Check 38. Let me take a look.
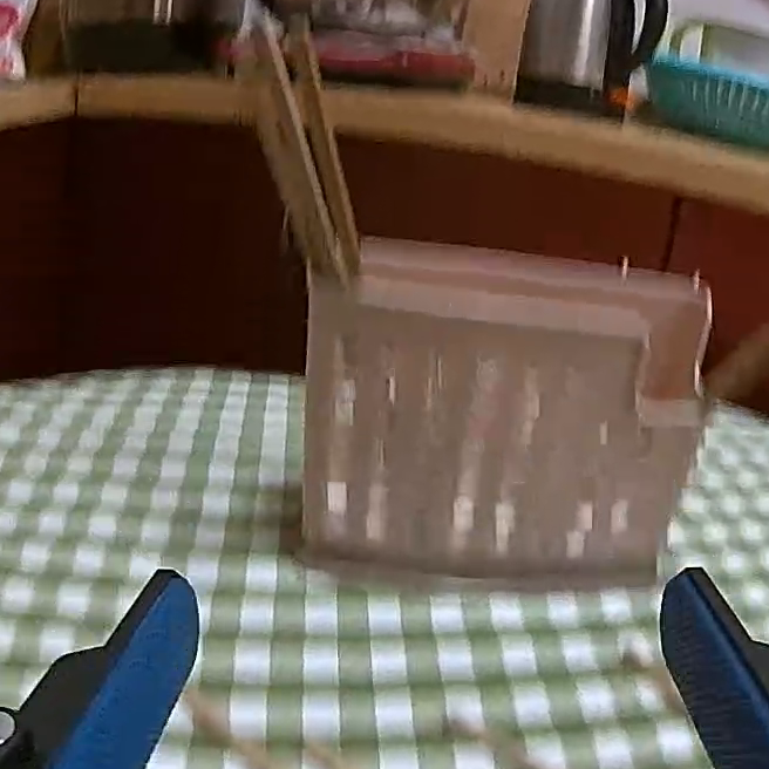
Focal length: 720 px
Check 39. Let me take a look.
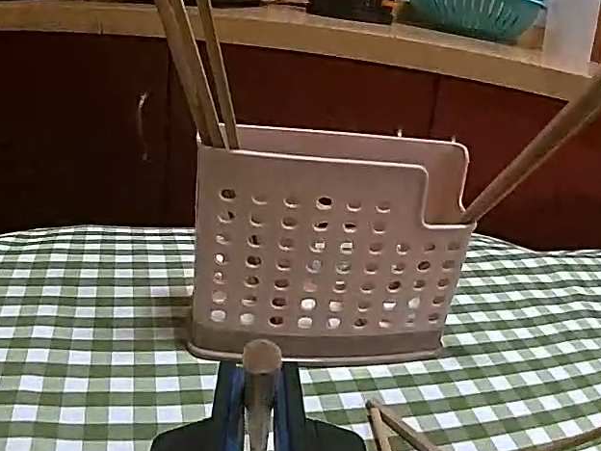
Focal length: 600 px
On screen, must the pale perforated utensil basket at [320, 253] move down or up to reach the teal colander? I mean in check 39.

Up.

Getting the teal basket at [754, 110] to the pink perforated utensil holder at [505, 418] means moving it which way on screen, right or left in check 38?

Left.

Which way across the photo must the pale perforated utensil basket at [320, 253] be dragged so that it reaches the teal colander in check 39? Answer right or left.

Right.

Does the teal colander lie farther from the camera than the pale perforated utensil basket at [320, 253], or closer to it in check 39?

Farther.

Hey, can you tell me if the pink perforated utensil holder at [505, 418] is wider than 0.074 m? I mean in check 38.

Yes.

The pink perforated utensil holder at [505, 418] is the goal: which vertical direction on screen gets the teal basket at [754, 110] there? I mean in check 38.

Down.

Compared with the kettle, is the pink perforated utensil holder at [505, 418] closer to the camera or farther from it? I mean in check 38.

Closer.

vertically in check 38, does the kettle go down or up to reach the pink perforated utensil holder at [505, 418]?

Down.

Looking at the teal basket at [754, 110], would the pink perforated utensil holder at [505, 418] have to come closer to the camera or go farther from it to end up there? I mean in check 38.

Farther.

